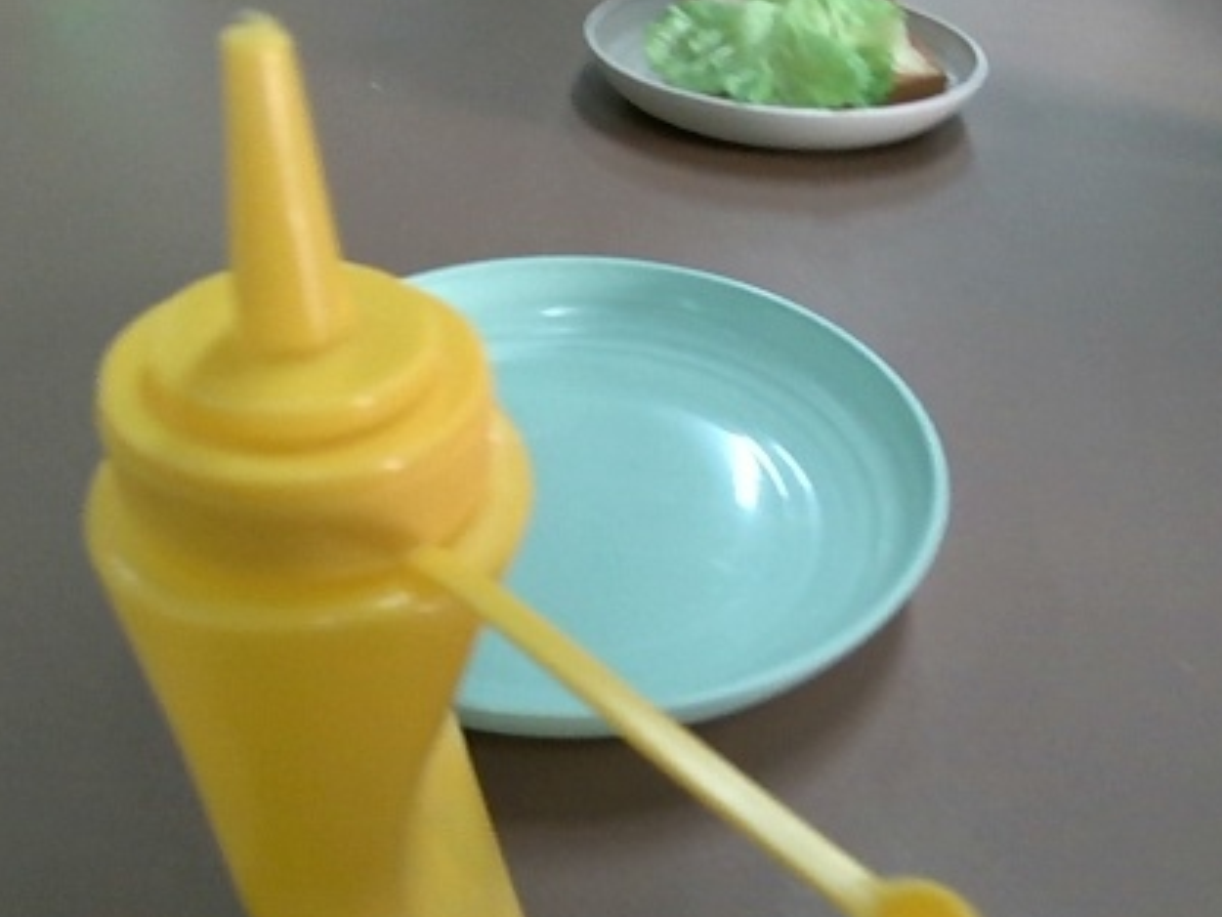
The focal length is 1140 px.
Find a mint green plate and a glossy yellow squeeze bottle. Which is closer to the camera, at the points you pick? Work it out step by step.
Mint green plate: at (742, 473), depth: about 33.3 cm
Glossy yellow squeeze bottle: at (306, 429), depth: about 9.9 cm
Compare the depths: 9.9 < 33.3
Closer to the camera: glossy yellow squeeze bottle
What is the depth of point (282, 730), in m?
0.117
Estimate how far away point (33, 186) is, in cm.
45.9
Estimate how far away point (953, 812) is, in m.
0.255
